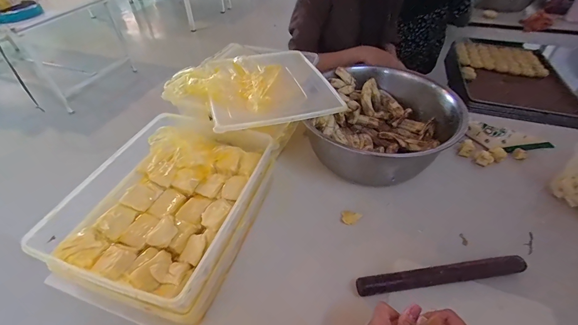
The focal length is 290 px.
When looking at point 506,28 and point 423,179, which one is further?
point 506,28

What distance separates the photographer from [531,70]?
4.338 feet

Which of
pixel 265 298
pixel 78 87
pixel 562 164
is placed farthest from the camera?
pixel 78 87

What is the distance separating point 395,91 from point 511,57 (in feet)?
3.179

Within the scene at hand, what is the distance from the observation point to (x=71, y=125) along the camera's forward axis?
2.198m

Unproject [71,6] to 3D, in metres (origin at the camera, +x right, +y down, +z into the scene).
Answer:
(-1.436, -1.029, 1.888)

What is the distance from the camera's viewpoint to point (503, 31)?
1417 mm

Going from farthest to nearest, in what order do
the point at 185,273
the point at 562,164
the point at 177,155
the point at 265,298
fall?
the point at 562,164, the point at 177,155, the point at 265,298, the point at 185,273

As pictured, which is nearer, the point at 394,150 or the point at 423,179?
the point at 394,150

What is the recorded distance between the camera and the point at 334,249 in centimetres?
58.6

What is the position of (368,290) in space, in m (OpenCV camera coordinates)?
(0.135, 0.216, 0.484)

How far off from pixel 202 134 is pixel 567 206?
0.812m

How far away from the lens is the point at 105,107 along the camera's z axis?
2400mm

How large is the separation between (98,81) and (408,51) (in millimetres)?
2394

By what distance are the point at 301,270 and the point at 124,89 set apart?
2.531 meters

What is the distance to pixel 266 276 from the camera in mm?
558

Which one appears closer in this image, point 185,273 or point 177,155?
point 185,273

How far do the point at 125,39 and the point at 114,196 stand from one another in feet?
7.150

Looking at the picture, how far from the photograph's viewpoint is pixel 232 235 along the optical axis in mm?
504

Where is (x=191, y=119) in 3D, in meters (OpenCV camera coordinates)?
(-0.223, -0.098, 0.654)

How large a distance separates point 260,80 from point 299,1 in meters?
0.410

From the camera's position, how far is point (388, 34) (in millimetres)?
1208

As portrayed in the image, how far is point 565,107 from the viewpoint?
1.204m
